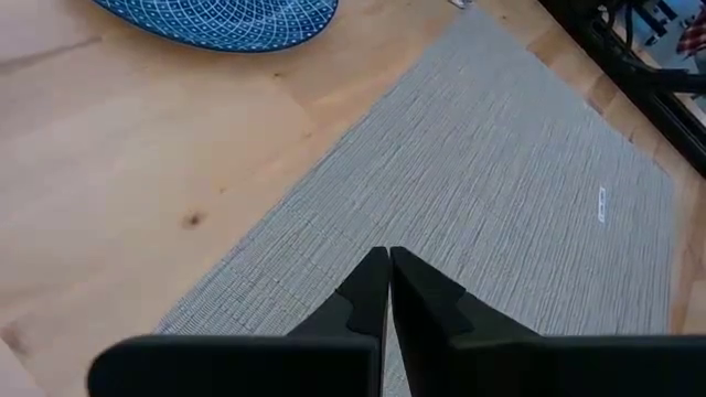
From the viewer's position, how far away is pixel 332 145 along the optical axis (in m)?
0.280

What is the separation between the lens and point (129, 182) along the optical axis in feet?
0.687

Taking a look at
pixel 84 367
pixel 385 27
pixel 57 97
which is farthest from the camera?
pixel 385 27

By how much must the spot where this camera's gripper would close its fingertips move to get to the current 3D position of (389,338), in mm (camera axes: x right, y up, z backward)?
(12, -71, -125)

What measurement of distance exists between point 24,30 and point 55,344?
193mm

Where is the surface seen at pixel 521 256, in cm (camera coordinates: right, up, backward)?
(14.5, -4.8, -31.1)

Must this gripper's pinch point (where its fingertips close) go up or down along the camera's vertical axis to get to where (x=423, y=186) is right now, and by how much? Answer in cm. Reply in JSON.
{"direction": "up", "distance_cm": 3.1}

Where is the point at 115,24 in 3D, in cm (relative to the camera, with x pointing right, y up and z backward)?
(-16.8, 12.3, -24.6)

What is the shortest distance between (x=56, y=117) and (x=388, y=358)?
0.249m

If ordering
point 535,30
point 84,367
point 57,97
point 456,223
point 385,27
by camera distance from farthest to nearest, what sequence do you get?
point 535,30 → point 385,27 → point 456,223 → point 57,97 → point 84,367

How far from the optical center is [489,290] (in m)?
0.283

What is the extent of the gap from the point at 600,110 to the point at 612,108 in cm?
3.5

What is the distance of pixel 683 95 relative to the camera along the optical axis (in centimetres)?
52.1

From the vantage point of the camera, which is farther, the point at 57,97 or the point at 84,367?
the point at 57,97

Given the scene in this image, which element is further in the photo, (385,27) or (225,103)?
(385,27)

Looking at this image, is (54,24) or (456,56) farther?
(456,56)

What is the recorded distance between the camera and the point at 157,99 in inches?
9.33

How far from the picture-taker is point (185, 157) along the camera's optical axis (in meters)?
0.229

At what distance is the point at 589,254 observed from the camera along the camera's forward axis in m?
0.348

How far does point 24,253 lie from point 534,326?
338mm

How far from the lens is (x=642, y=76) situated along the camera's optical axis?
1.679 feet

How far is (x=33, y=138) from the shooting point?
0.199 meters

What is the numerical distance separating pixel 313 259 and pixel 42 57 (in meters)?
0.210

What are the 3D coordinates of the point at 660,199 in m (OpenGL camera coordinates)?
(0.384, 0.003, -0.446)

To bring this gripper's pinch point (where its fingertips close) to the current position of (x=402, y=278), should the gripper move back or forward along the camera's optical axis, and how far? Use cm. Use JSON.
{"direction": "back", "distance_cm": 2.4}

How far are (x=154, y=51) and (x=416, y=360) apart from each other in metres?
0.272

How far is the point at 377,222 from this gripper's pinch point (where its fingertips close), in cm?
15.7
